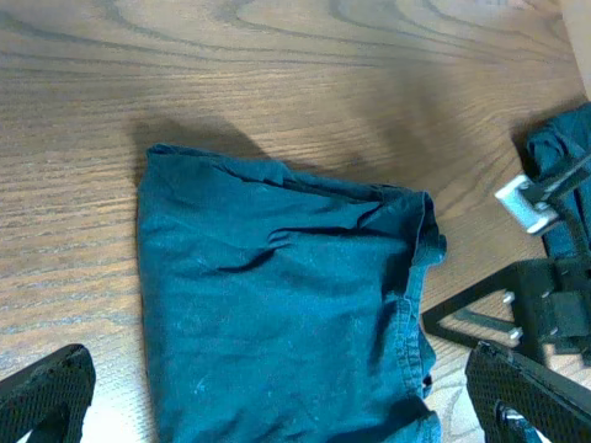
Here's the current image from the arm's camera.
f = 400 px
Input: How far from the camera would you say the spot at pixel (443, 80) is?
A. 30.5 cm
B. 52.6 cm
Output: B
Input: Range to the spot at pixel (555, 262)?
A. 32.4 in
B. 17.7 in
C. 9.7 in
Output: C
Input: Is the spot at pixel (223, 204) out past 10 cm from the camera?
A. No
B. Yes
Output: B
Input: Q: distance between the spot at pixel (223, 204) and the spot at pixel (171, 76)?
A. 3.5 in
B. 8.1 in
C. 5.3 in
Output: C
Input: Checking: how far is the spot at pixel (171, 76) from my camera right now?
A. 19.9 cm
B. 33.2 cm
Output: B
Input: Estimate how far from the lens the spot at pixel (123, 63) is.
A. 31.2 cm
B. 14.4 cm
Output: A
